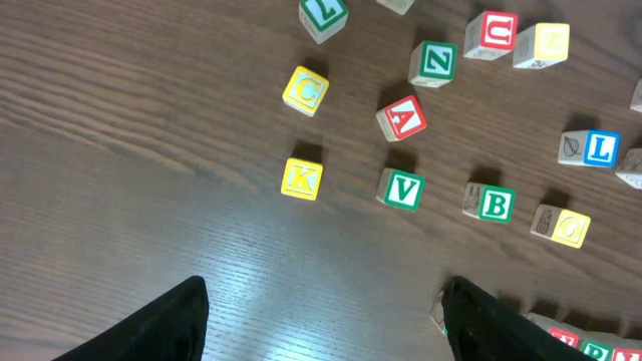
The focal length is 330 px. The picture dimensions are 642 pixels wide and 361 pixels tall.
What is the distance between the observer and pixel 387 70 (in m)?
0.297

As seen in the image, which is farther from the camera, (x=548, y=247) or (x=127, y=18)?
(x=548, y=247)

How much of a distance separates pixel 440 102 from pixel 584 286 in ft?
0.783

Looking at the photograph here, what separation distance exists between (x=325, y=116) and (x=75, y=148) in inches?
8.82

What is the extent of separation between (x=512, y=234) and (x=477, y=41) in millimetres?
184

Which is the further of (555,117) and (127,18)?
(555,117)

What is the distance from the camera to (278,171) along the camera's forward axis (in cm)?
29.9

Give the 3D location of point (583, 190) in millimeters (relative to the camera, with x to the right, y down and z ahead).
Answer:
(256, 9, 318)

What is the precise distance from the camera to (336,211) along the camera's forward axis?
305 millimetres

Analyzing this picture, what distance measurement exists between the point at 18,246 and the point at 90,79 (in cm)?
16.4

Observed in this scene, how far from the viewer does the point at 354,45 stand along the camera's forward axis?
293 millimetres

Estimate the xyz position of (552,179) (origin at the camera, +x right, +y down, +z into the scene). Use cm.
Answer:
(22.3, -0.1, 31.5)

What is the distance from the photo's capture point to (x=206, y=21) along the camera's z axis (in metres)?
0.284

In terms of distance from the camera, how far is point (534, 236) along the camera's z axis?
1.046 ft

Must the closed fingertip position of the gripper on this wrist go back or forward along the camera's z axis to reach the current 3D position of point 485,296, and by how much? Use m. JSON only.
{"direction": "back", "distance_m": 0.017}

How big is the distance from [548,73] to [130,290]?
441mm

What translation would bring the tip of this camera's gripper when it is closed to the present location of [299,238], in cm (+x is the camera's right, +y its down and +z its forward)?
(-2.2, 2.0, 21.0)

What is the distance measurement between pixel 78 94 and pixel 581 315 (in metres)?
0.525

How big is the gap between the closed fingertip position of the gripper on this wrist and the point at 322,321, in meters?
0.240

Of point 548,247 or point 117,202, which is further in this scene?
point 548,247

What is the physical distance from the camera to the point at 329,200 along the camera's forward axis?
304 mm

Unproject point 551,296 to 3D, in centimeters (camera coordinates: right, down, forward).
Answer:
(23.0, 11.7, 32.6)

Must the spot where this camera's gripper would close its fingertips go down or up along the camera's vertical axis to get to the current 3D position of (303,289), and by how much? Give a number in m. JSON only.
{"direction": "down", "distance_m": 0.069}

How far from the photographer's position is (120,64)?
283mm

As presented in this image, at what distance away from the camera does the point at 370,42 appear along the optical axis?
29.4 centimetres
